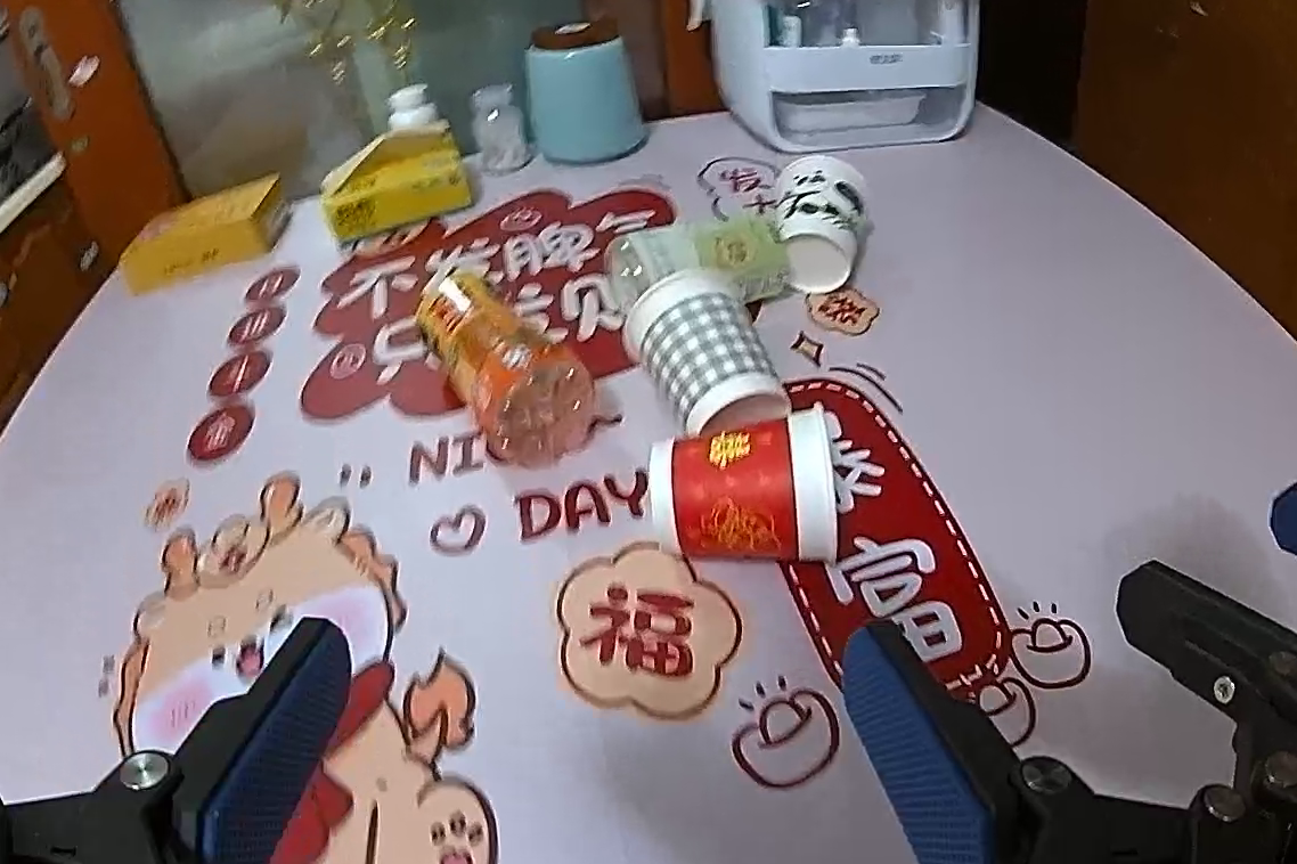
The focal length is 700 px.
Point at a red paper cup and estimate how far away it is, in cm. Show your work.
Pixel: (753, 489)
Edges: (650, 502), (833, 483)
Size in the image = √((833 - 650)² + (502 - 483)²) = 184 px
Actual size ≈ 7.7 cm
Depth = focal length · actual size / size in the image = 700 · 7.7 / 184 = 29.3 cm
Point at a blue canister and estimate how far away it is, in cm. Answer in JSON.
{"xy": [582, 94], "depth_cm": 61.6}
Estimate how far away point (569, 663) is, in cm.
29.7
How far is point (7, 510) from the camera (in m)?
0.426
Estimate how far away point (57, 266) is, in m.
1.424
